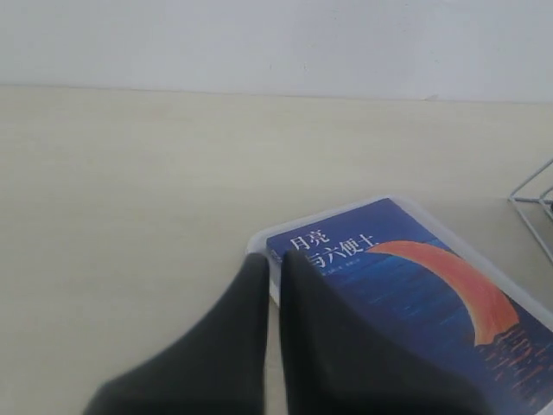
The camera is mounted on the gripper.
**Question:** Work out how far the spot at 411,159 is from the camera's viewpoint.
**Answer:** 54.6cm.

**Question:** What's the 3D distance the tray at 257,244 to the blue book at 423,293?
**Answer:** 14.5cm.

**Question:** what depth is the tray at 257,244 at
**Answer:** 38.6cm.

